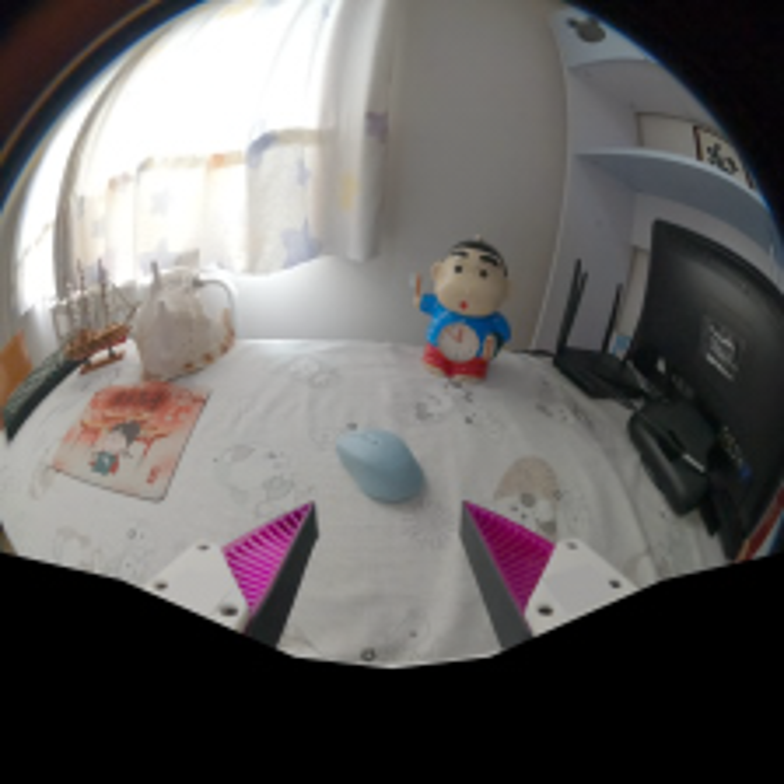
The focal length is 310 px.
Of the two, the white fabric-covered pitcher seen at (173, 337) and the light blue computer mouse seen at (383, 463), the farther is the white fabric-covered pitcher.
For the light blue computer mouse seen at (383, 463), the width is 5.8 centimetres.
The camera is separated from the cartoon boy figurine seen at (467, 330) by 43.9 centimetres.
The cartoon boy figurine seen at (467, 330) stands 20.2 centimetres high.
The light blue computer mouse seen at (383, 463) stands 3.8 centimetres high.
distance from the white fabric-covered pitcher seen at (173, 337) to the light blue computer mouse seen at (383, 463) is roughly 37.0 centimetres
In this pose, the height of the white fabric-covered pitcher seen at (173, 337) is 13.9 centimetres.
